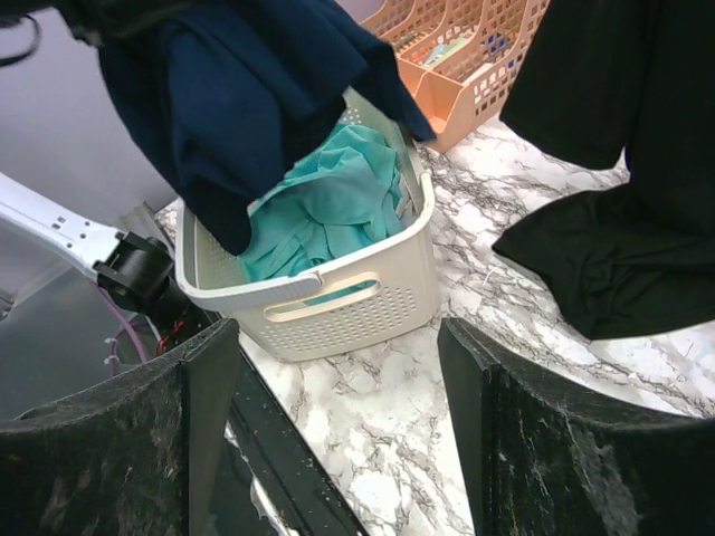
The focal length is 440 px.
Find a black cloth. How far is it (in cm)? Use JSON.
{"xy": [227, 94], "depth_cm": 34.0}
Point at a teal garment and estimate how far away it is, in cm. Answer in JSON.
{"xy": [331, 207], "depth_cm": 56.3}
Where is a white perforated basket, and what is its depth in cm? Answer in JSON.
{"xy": [398, 300], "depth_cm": 47.1}
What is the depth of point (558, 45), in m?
0.396
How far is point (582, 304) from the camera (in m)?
0.502
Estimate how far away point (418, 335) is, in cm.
54.2
